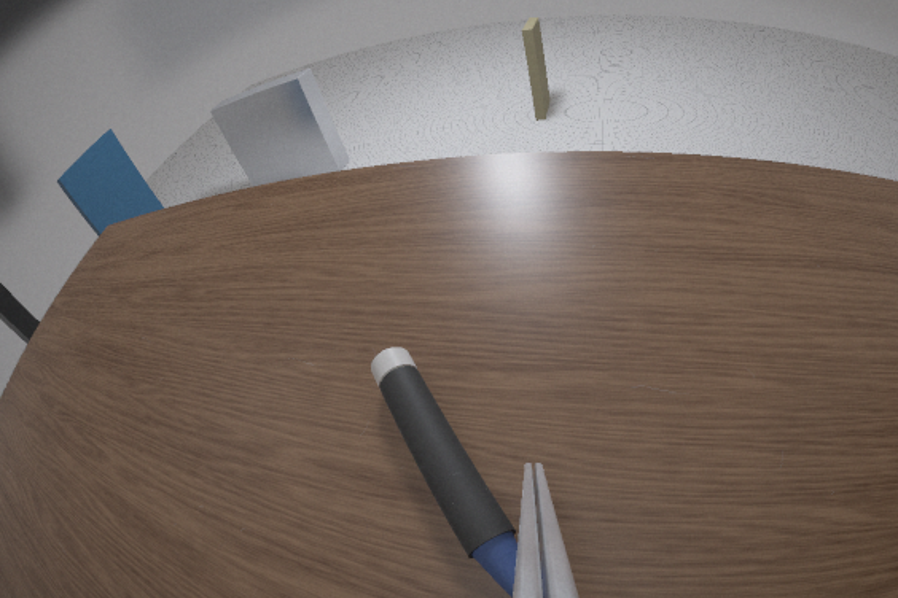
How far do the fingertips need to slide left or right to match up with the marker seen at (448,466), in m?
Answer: 0.027 m to the left, more or less.
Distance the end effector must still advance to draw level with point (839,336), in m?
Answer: Around 0.028 m forward.
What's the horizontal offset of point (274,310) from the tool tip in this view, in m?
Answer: Just about 0.141 m to the left.
